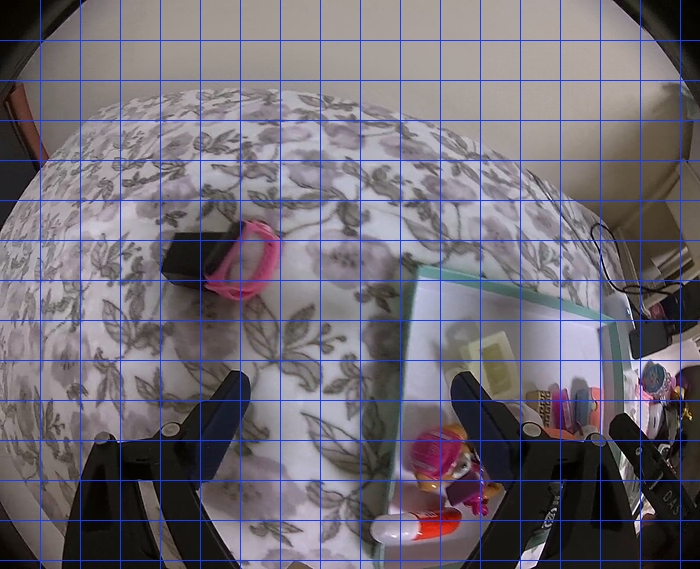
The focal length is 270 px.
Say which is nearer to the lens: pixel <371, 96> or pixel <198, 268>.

Pixel <198, 268>

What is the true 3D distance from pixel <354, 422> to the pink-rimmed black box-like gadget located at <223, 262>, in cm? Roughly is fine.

Approximately 14 cm

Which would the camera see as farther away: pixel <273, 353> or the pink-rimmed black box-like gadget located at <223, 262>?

Pixel <273, 353>

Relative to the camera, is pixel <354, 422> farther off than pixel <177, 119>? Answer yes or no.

No

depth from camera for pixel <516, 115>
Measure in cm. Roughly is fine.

Approximately 29 cm

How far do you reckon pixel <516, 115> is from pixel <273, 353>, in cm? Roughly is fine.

Approximately 48 cm

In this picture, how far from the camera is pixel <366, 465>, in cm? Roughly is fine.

Approximately 16 cm

